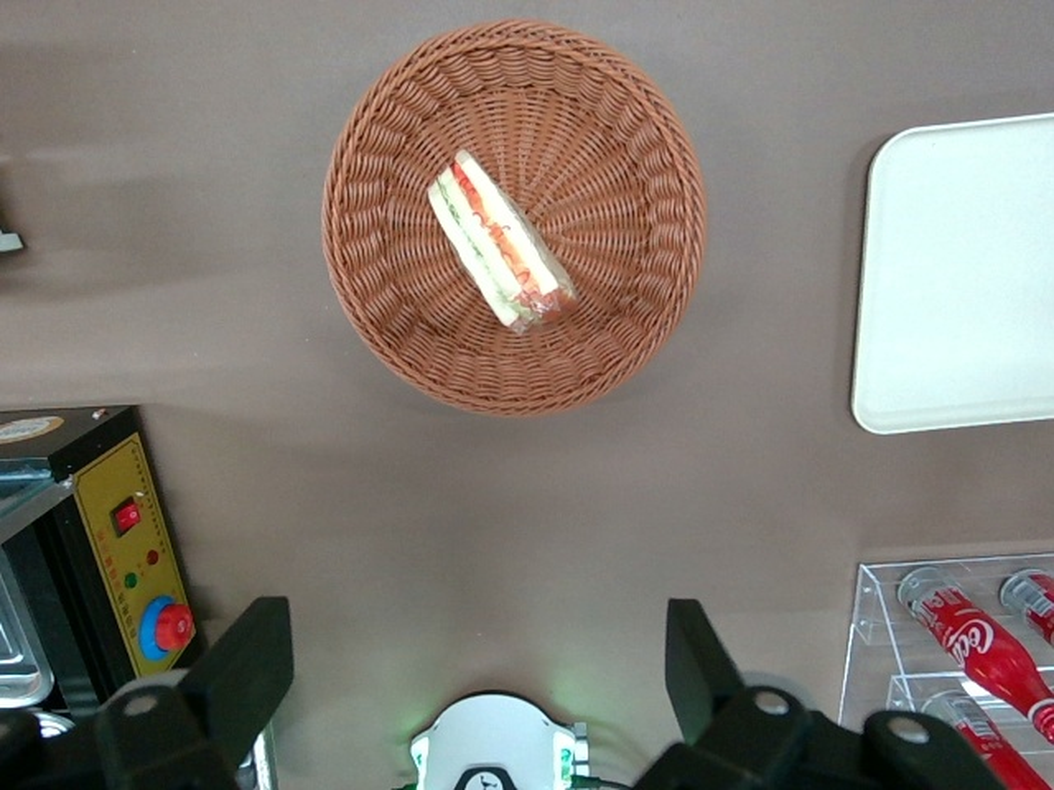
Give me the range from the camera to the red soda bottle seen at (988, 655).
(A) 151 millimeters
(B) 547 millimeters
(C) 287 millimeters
(B)
